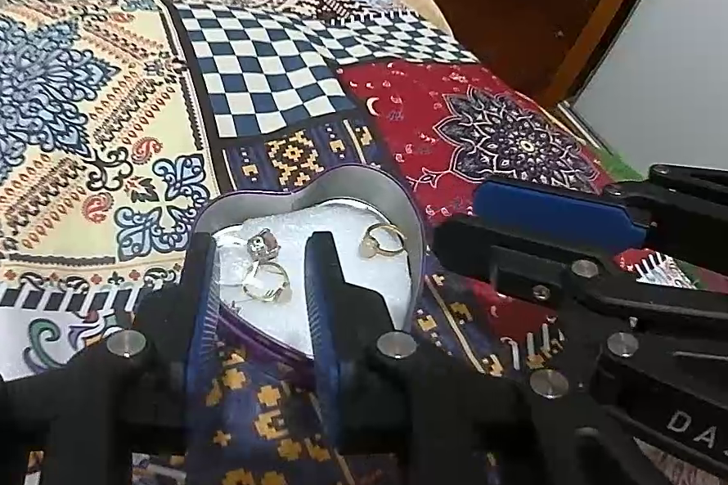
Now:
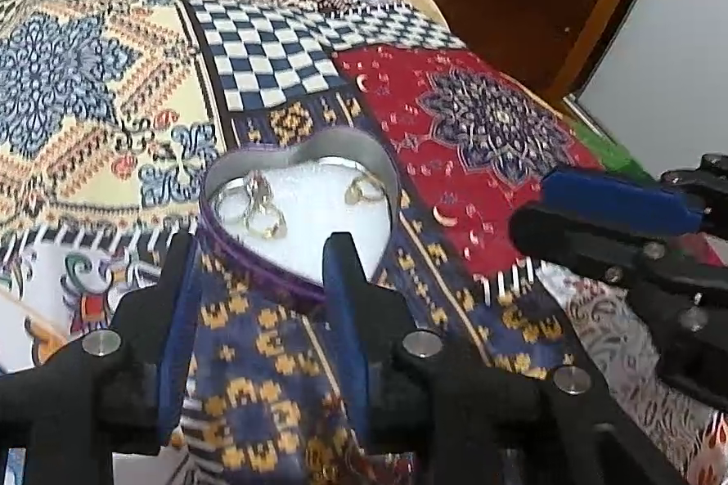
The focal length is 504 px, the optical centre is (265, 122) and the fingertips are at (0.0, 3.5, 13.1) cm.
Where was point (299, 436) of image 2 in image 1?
out of view
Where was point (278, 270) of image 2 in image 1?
[278, 346]
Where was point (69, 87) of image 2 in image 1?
[34, 110]
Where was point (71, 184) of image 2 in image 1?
[35, 231]
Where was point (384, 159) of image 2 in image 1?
[403, 203]
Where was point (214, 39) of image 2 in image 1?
[203, 51]
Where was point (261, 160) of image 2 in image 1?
[261, 205]
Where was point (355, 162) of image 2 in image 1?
[368, 205]
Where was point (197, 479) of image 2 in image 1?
out of view
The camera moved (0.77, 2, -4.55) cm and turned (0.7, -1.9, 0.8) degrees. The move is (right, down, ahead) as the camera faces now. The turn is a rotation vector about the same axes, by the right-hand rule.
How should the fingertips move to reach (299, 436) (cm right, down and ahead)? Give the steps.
Match in image 1: out of view, so can't triangulate
Depth ≈ 18.4 cm
Right of the camera ≈ 1.5 cm
Down from the camera ≈ 13.4 cm
Offset = (right, down, depth) - fingertips = (1.5, 13.4, 18.4) - (0.0, 3.5, 13.1) = (1.5, 9.9, 5.3) cm
Between the fingers? no
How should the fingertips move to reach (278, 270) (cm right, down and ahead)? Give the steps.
Match in image 1: (278, 346)
Lens distortion: too large to triangulate
Depth ≈ 21.4 cm
Right of the camera ≈ 0.6 cm
Down from the camera ≈ 6.5 cm
Offset = (right, down, depth) - fingertips = (0.6, 6.5, 21.4) - (0.0, 3.5, 13.1) = (0.6, 3.0, 8.3) cm
Between the fingers? no
